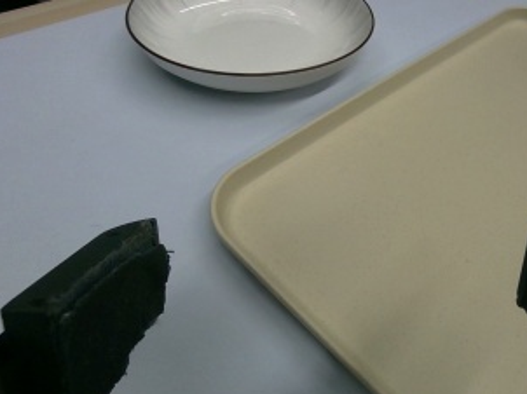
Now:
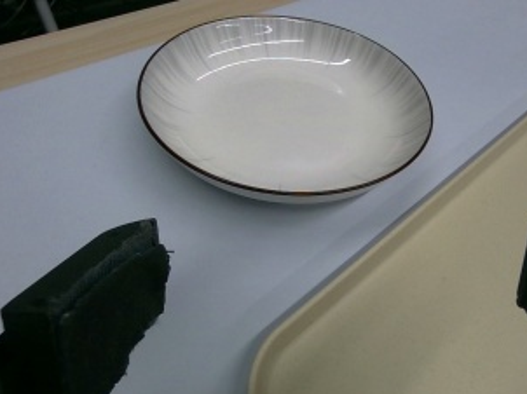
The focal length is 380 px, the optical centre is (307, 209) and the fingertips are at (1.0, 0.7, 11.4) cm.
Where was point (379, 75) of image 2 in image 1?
[335, 4]
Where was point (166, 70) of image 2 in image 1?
[149, 4]
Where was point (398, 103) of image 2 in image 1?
[351, 25]
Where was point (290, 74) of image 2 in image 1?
[258, 11]
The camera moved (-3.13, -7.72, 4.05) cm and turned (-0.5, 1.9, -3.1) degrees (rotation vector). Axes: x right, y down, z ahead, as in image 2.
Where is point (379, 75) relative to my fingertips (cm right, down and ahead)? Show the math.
Match in image 1: (335, 4)
Lens distortion: small
Corrected for the turn = (335, 4) rotated by (0.5, -1.9, 3.1) degrees = (334, 2)
Disparity in y = 2 − 75 = -73 px
Pixels from centre = 2 − 209 = -207 px
Depth = (focal length × move down − pixels from centre × move ahead) ÷ disparity = (380 × (-7.72) − (-207) × 4.05) ÷ (-73) = (-2933.6 − (-838.35)) ÷ (-73) = -2095.25 ÷ (-73) = 28.7 cm
Right of the camera = (x − centre x) × depth ÷ focal length = (379 − 307) × 28.7 ÷ 380 = 5.4 cm
Down from the camera = (y − centre y) × depth ÷ focal length = (75 − 209) × 28.7 ÷ 380 = -10.1 cm
From the fingertips = (right, down, depth) − fingertips = (5.4, -10.1, 28.7) − (1.0, 0.7, 11.4) = (4.4, -10.8, 17.3) cm
Between the fingers? no
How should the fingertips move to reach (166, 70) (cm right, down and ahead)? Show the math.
Match in image 1: (149, 4)
Lens distortion: small
Corrected for the turn = (149, 4) rotated by (0.5, -1.9, 3.1) degrees = (145, -12)
Disparity in y = -12 − 70 = -82 px
Pixels from centre = -12 − 209 = -221 px
Depth = (focal length × move down − pixels from centre × move ahead) ÷ disparity = (380 × (-7.72) − (-221) × 4.05) ÷ (-82) = (-2933.6 − (-895.05)) ÷ (-82) = -2038.55 ÷ (-82) = 24.9 cm
Right of the camera = (x − centre x) × depth ÷ focal length = (166 − 307) × 24.9 ÷ 380 = -9.2 cm
Down from the camera = (y − centre y) × depth ÷ focal length = (70 − 209) × 24.9 ÷ 380 = -9.1 cm
From the fingertips = (right, down, depth) − fingertips = (-9.2, -9.1, 24.9) − (1.0, 0.7, 11.4) = (-10.2, -9.8, 13.5) cm
Between the fingers? no
